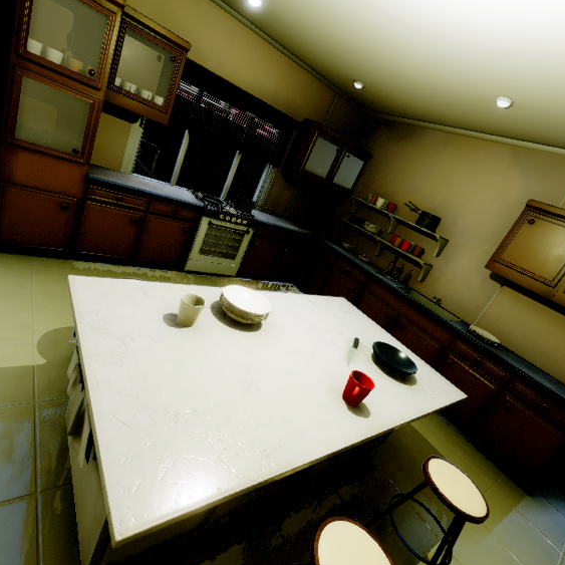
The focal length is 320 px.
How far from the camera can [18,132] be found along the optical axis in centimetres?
241

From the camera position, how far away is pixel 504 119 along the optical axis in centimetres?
316

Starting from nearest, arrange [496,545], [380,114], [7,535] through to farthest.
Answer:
[7,535]
[496,545]
[380,114]

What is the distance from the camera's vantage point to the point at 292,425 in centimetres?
123

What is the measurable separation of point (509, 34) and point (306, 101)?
279 centimetres

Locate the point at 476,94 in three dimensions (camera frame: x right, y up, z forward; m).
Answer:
(1.72, 1.67, 2.88)

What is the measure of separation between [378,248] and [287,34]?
9.10 ft

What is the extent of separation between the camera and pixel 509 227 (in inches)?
140

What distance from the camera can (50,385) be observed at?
5.97ft

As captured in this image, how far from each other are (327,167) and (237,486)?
4460 mm

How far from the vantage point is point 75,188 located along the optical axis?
9.01ft

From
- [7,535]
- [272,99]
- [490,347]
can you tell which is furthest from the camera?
[272,99]

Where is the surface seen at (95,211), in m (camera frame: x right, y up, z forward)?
(-1.76, 0.67, 2.92)

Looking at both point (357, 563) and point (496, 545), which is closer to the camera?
point (357, 563)

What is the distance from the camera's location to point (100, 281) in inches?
59.5

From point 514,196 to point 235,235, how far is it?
3174 millimetres

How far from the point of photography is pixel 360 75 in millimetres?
3598

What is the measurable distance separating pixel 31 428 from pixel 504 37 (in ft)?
11.3

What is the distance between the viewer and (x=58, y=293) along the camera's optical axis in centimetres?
254

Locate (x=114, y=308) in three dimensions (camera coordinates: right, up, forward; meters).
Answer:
(-0.73, -0.11, 1.38)

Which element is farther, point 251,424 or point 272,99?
point 272,99

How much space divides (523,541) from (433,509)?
72cm

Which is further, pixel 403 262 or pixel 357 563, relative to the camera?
pixel 403 262
